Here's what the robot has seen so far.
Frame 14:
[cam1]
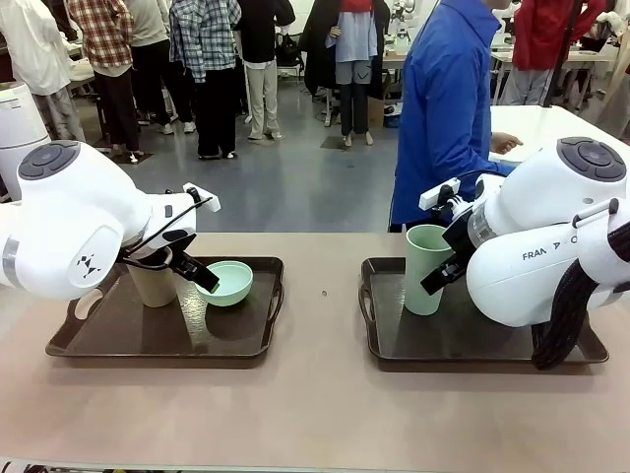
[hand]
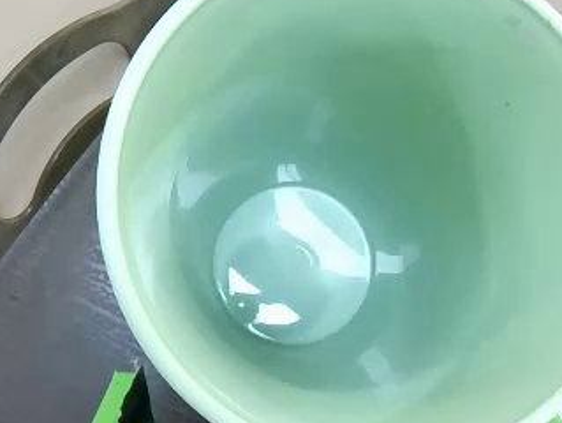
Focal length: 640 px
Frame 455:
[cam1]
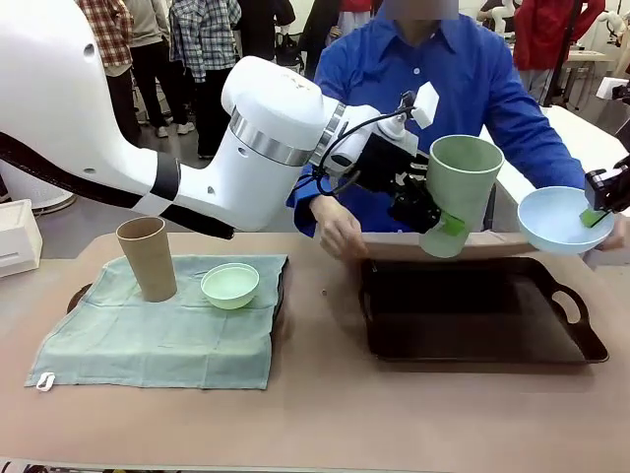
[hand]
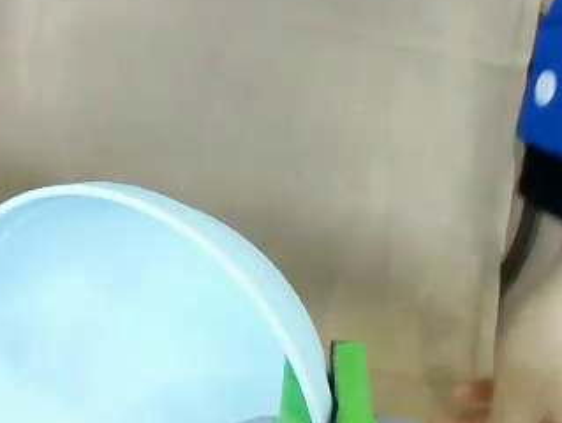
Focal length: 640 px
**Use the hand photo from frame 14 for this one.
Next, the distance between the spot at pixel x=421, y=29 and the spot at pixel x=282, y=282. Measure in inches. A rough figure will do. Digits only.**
5

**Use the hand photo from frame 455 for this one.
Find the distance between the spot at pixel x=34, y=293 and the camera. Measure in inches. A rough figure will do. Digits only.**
7

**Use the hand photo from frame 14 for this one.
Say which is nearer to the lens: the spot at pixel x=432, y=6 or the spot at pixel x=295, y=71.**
spot at pixel x=432, y=6

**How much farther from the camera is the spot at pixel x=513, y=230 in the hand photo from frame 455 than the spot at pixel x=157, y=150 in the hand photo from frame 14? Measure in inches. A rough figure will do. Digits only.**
10

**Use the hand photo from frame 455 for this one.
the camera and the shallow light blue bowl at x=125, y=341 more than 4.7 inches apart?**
yes

